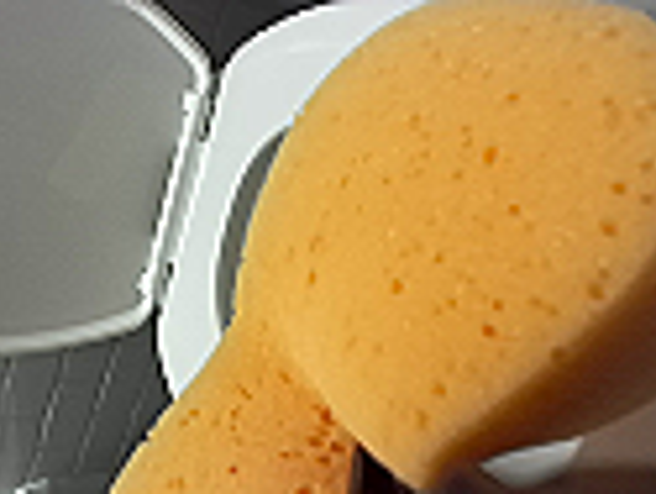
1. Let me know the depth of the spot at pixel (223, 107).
42.8 cm
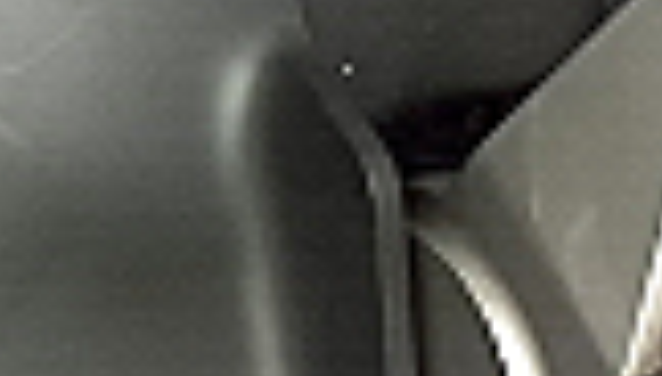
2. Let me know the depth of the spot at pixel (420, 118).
31.2 cm
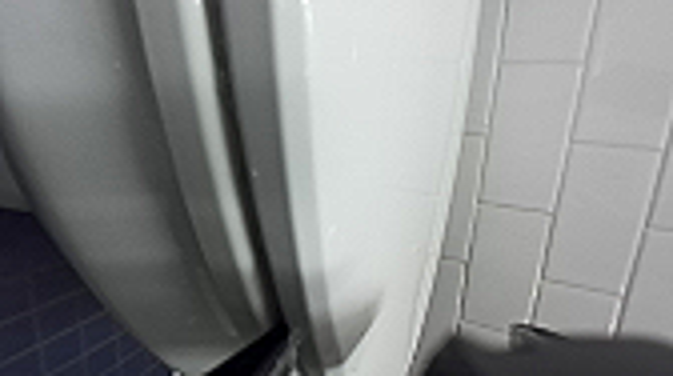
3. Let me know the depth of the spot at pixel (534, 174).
44.0 cm
